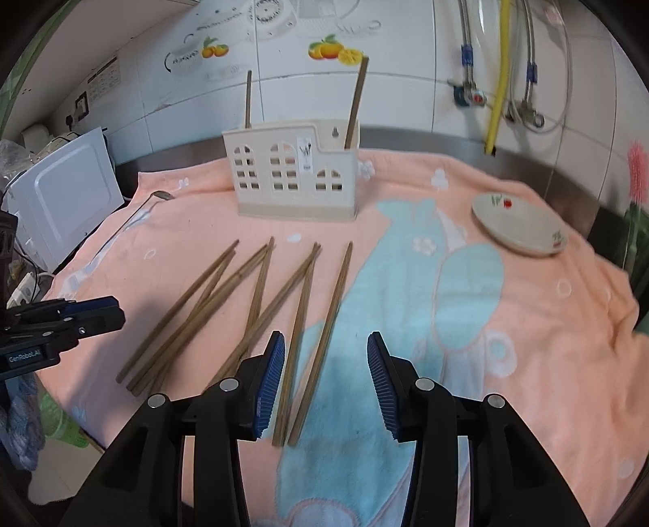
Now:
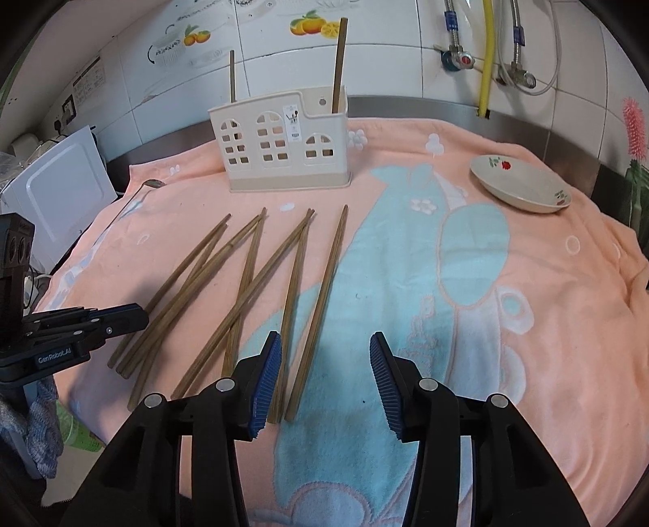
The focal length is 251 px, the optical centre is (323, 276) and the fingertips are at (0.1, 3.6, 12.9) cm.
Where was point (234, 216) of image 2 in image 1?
[242, 242]
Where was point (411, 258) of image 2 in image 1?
[409, 300]
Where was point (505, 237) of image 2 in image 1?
[499, 280]
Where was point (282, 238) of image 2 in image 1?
[289, 273]
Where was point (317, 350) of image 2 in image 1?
[318, 384]
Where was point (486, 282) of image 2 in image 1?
[476, 327]
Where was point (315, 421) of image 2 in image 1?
[315, 446]
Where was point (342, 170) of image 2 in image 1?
[350, 204]
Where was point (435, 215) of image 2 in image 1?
[435, 256]
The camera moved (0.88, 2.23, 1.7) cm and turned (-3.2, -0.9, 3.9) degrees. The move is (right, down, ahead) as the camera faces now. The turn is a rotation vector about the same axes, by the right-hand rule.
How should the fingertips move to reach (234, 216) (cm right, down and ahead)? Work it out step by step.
Match in image 1: (242, 242)
Lens distortion: too large to triangulate
Estimated depth ≈ 31.1 cm
Right of the camera ≈ -11.9 cm
Down from the camera ≈ -7.9 cm
Offset = (right, down, depth) - fingertips = (-11.9, -7.9, 31.1) - (0.1, 3.6, 12.9) = (-12.0, -11.5, 18.2) cm
Would closing now pinch that exact spot? no
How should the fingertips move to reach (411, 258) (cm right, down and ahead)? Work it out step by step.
Match in image 1: (409, 300)
Lens distortion: too large to triangulate
Estimated depth ≈ 22.1 cm
Right of the camera ≈ 8.1 cm
Down from the camera ≈ -1.7 cm
Offset = (right, down, depth) - fingertips = (8.1, -1.7, 22.1) - (0.1, 3.6, 12.9) = (8.0, -5.3, 9.2) cm
Would closing now pinch that exact spot? no
